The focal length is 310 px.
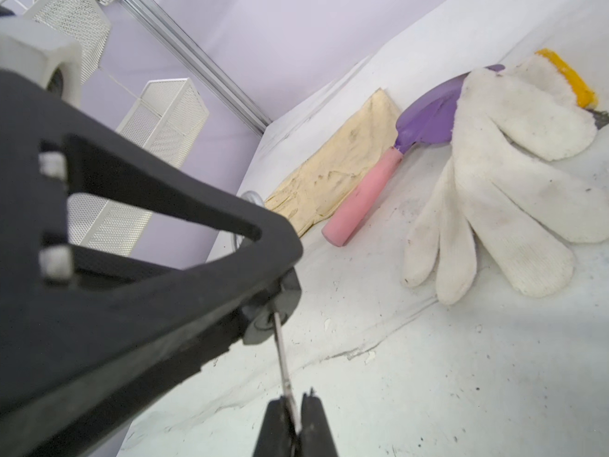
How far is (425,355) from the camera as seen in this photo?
204 millimetres

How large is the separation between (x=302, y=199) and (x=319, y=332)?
18.1 centimetres

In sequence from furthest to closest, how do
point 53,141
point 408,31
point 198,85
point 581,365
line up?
point 198,85, point 408,31, point 581,365, point 53,141

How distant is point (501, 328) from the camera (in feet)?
0.601

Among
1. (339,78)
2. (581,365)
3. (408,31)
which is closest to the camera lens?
(581,365)

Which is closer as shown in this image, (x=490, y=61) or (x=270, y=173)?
(x=490, y=61)

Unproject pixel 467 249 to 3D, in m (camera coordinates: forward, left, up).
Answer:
(0.208, -0.106, -0.013)

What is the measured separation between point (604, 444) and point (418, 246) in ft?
0.442

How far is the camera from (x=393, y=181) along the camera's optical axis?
0.313 metres

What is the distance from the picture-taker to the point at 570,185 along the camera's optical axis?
19.1 centimetres

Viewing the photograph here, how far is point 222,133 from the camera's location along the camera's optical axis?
68.5 centimetres

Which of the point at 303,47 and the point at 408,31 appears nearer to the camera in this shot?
the point at 408,31

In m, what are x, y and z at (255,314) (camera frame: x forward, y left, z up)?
(0.095, 0.015, -0.025)

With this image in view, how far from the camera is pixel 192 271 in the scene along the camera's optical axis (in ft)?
0.207

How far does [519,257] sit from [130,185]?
20.7cm

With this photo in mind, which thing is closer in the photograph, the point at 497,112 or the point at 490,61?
the point at 497,112

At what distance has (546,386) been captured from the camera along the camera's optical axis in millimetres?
156

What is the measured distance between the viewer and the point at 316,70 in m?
0.604

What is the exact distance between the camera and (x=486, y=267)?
206 mm

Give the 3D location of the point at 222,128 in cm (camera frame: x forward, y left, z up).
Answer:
(68.7, 18.3, 20.7)

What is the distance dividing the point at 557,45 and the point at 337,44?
0.363 meters

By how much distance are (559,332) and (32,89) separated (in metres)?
0.225

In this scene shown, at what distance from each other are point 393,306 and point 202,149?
0.536 m
